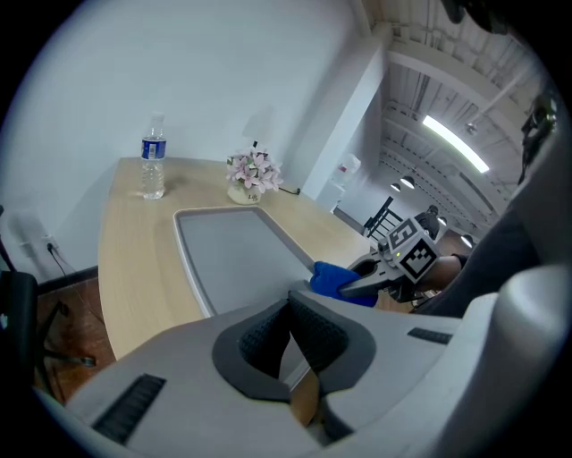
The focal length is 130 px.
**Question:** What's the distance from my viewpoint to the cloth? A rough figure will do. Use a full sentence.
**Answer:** The cloth lies at roughly 24 cm from the camera.

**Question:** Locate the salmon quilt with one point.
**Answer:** I can't tell, because I don't see any salmon quilt.

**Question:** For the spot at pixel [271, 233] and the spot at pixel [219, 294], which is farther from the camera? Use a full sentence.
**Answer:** Depth comparison of the spot at pixel [271, 233] and the spot at pixel [219, 294]: the farther is the spot at pixel [271, 233].

